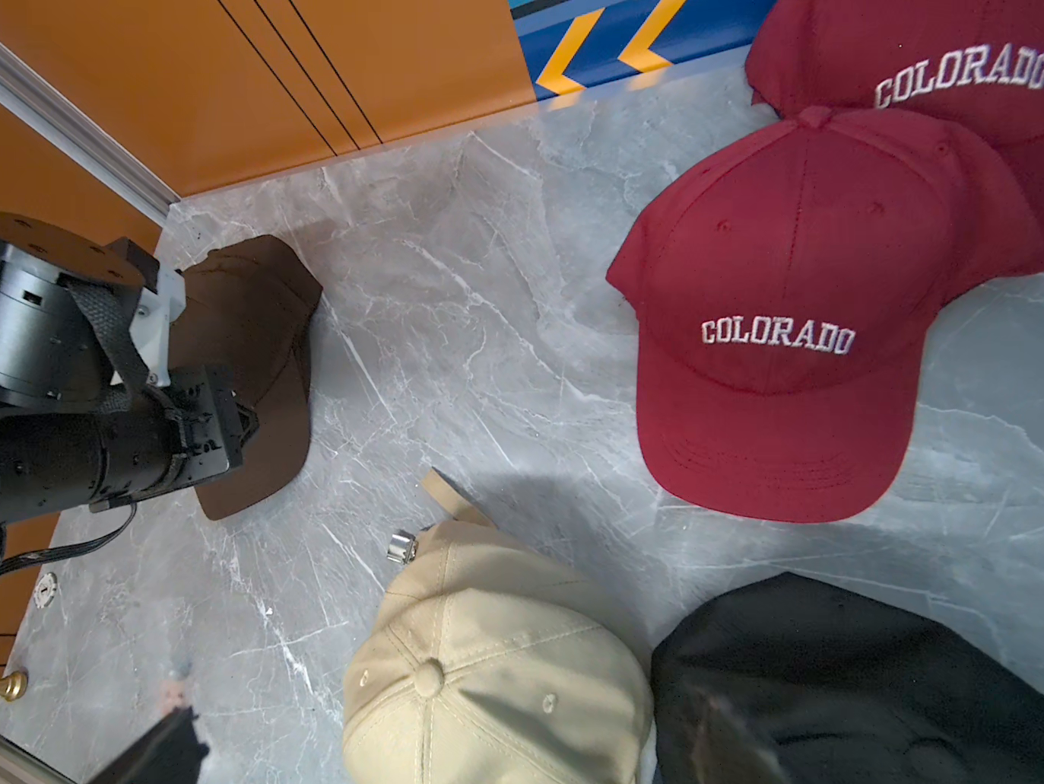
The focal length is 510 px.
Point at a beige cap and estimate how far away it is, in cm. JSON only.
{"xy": [497, 696], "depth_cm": 25.3}
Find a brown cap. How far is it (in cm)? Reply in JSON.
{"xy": [254, 293], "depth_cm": 51.7}
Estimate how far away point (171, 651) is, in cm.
52.4
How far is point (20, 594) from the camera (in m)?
0.674
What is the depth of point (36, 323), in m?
0.196
